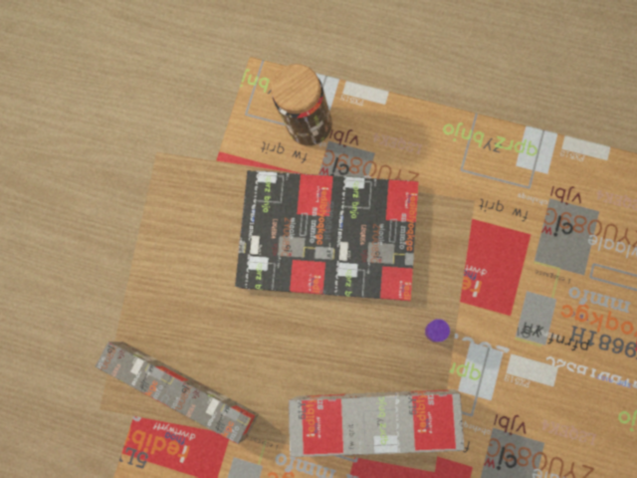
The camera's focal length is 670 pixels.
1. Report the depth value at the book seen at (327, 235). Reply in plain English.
In camera coordinates, the book seen at (327, 235) has a depth of 0.868 metres.
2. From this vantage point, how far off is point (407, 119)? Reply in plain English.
In camera coordinates, point (407, 119) has a depth of 0.903 metres.
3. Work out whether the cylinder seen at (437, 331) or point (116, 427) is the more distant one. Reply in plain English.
Of the cylinder seen at (437, 331) and point (116, 427), the one with the larger depth is point (116, 427).
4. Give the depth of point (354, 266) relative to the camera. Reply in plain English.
By my estimate, point (354, 266) is 0.858 metres from the camera.
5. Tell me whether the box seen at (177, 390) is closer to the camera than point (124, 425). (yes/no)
Yes
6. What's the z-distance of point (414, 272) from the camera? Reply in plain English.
Point (414, 272) sits 0.870 metres from the camera.
